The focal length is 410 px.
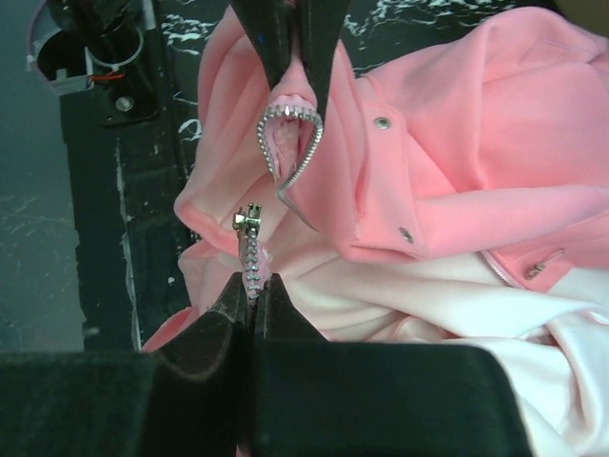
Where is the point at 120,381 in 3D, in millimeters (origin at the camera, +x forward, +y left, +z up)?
(31, 14, -12)

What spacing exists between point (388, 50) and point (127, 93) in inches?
12.41

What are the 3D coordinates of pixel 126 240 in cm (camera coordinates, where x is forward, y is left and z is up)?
(42.5, 18.9, -1.3)

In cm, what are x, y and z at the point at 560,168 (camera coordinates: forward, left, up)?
(41.1, -24.7, 5.8)

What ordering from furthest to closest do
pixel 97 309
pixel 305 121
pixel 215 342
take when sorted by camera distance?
pixel 97 309 > pixel 305 121 > pixel 215 342

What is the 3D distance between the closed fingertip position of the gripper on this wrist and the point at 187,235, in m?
0.307

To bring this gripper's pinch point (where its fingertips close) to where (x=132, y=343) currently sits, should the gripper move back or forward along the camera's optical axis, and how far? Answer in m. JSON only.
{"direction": "forward", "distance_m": 0.250}

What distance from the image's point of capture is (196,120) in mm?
469

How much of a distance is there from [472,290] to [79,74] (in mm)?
497

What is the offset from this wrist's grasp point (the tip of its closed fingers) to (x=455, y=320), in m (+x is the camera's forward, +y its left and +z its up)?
(0.225, -0.151, -0.062)

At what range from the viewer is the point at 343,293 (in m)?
0.391

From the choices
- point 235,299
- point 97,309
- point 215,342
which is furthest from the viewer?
point 97,309

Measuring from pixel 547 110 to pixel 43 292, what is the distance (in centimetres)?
53.3

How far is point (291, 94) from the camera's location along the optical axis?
13.4 centimetres

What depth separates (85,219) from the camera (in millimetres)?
430

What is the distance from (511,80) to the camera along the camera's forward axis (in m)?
0.422

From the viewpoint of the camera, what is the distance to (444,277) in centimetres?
41.2

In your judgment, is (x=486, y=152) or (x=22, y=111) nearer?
(x=486, y=152)

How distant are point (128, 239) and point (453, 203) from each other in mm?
323

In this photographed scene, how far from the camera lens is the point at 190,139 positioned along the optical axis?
46.1 centimetres

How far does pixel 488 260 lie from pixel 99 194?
16.34 inches

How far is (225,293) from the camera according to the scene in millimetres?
117

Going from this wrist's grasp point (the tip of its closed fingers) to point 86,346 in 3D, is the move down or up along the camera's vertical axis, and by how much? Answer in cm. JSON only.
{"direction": "down", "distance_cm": 9.8}

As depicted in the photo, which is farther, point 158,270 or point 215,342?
point 158,270

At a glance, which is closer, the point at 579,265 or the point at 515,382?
the point at 515,382

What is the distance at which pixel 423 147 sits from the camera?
417 millimetres

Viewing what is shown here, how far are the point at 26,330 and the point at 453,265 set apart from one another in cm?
43.5
